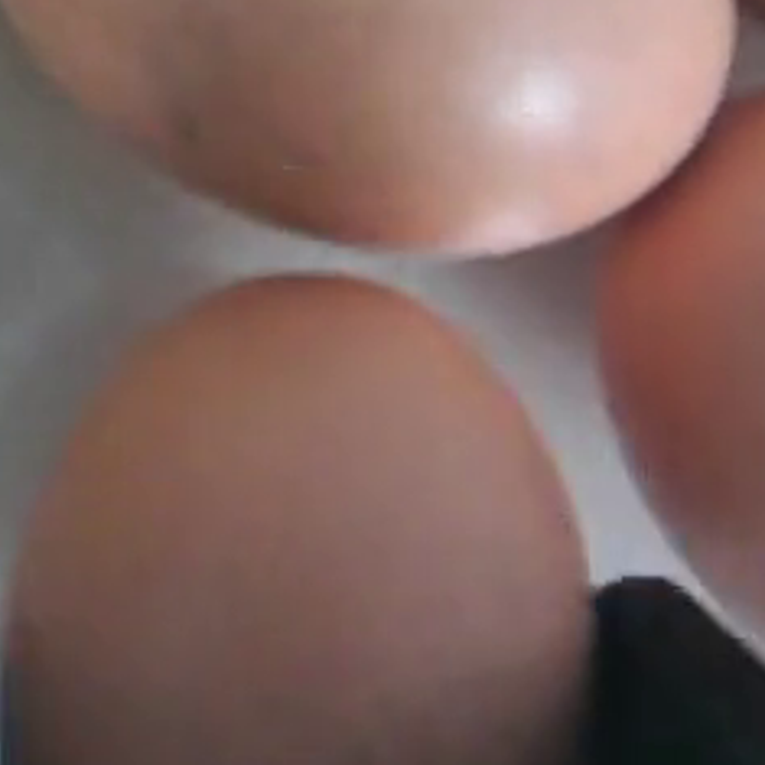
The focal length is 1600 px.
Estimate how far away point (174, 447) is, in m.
0.104
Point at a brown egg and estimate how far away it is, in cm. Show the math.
Location: (301, 626)
Edges: (4, 691), (581, 691)
Size in the image = 581 - 4 = 577 px
Actual size ≈ 3.7 cm
Distance from the camera = focal length * actual size / size in the image = 1600 * 3.7 / 577 = 10.3 cm
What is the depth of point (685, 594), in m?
0.112
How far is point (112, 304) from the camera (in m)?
0.141
